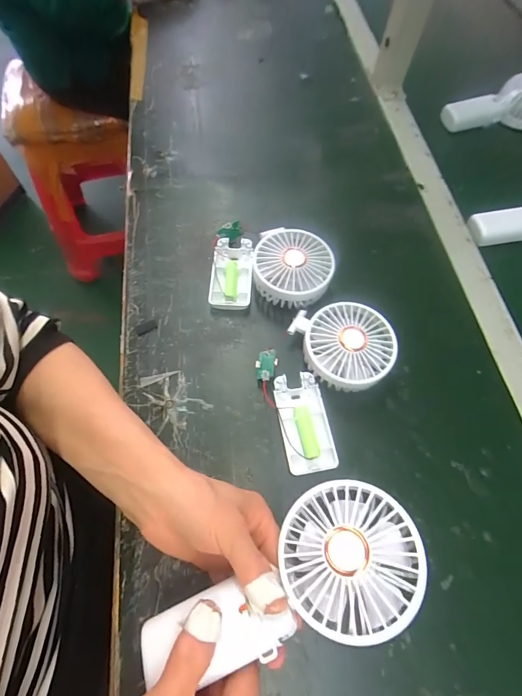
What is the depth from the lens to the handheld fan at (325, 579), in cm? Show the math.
Opposite edges: (140, 631), (426, 559)
Physical size across the line of sight ≈ 18.7 cm
Size in pixels = √((426 - 140)² + (631 - 559)²) = 295 px
Focal length ≈ 360 px
Distance = focal length × physical size / size in pixels = 360 × 18.7 / 295 = 22.8 cm
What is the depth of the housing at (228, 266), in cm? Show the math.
Opposite edges: (237, 223), (228, 310)
Physical size across the line of sight ≈ 10.2 cm
Size in pixels = √((237 - 228)² + (310 - 223)²) = 87 px
Distance = focal length × physical size / size in pixels = 360 × 10.2 / 87 = 42.2 cm
